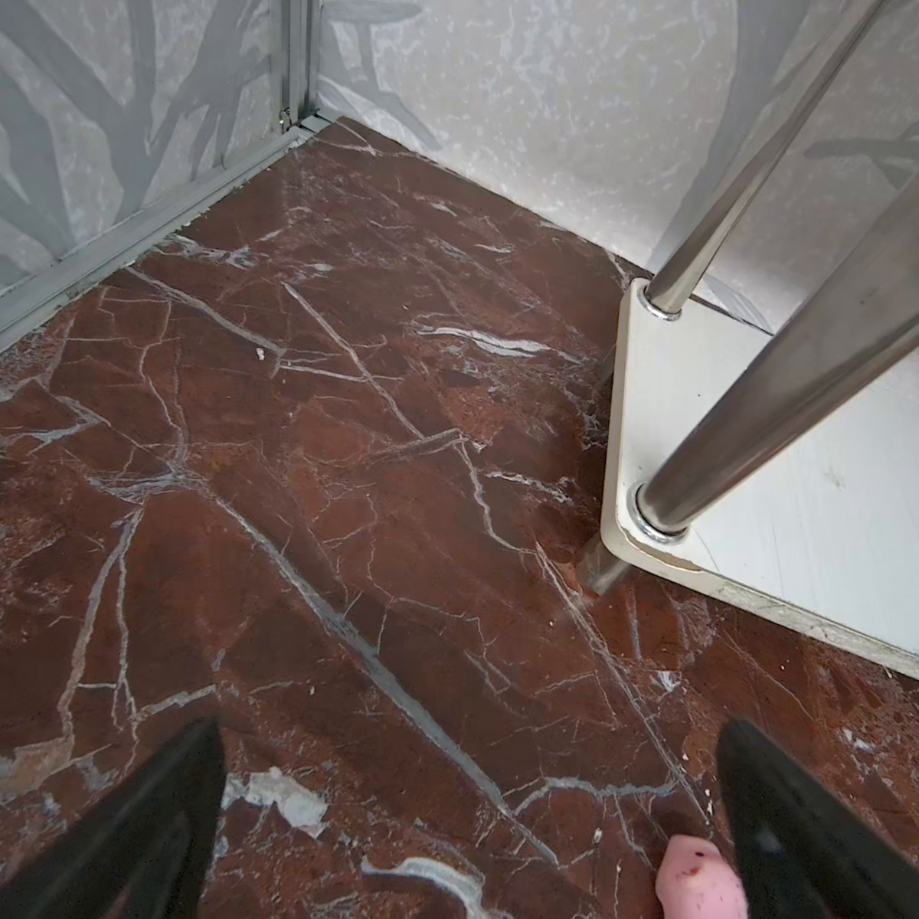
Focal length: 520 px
How should the TCP move vertically in its camera image, up or down, to point straight at the chrome post @ 884,304?
up
How should the TCP move vertically in its camera image, up or down, to point straight at the pink toy @ 700,888?
down
am i left of the pink toy @ 700,888
Write 1 for yes and 0 for no.
1
In which direction and by how much should the end effector translate sideways to align with the chrome post @ 884,304? (in millimetres)
right: 113
how far do I still have to push forward to be even with the pink toy @ 700,888
(in millimetres)
44
The chrome post @ 884,304: still ahead of the fingertips after they advance 35 millimetres in the direction they face? Write 1 for yes and 0 for no.
1
